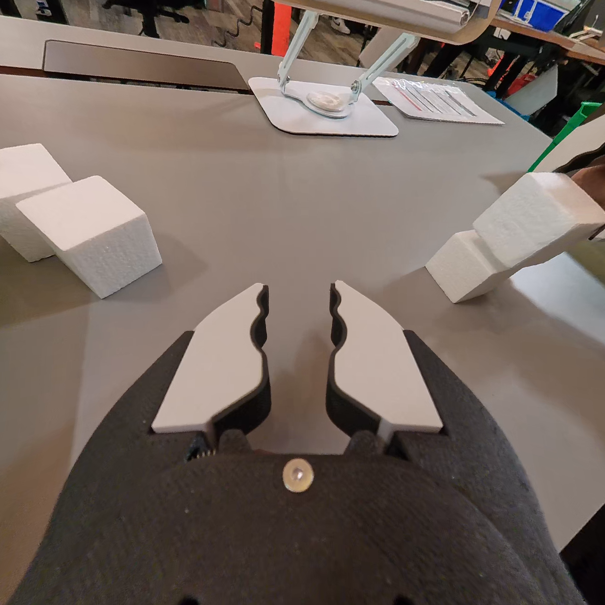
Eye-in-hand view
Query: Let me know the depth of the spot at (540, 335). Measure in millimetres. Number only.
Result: 251
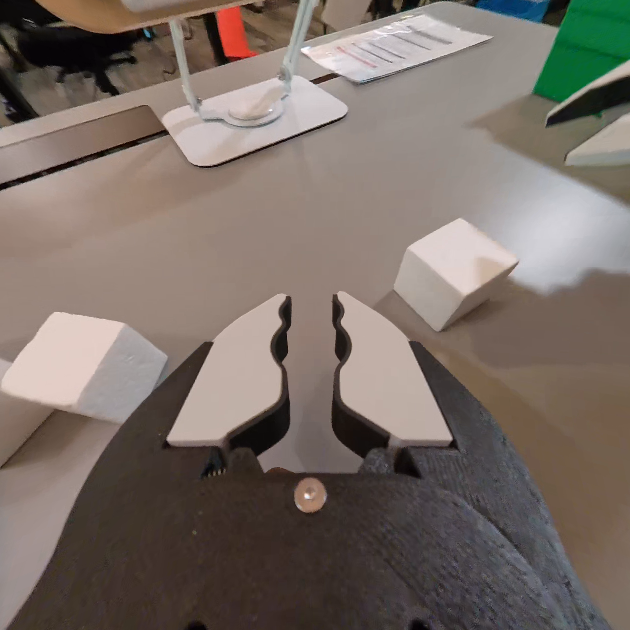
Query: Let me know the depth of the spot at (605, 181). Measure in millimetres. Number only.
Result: 266
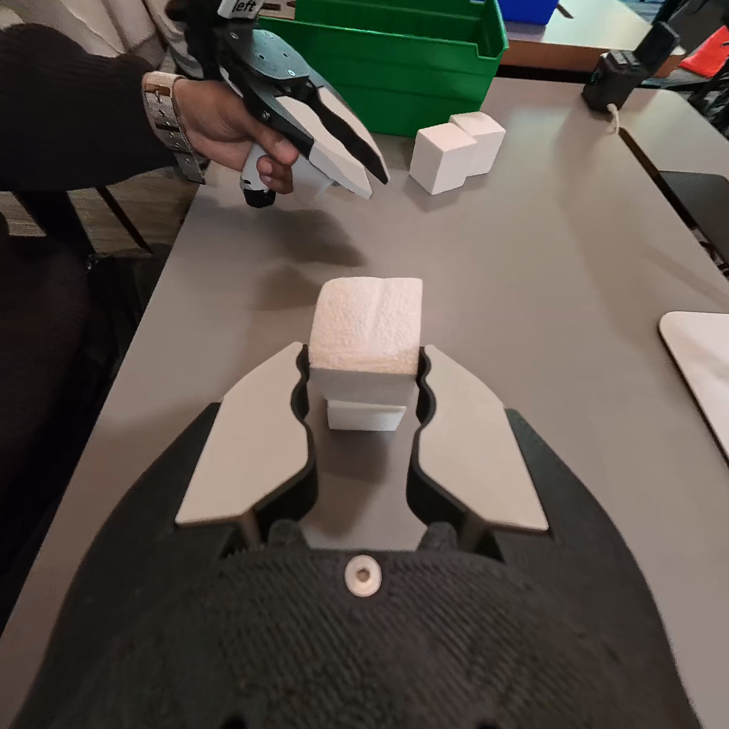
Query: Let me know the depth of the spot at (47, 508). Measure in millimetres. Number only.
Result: 235
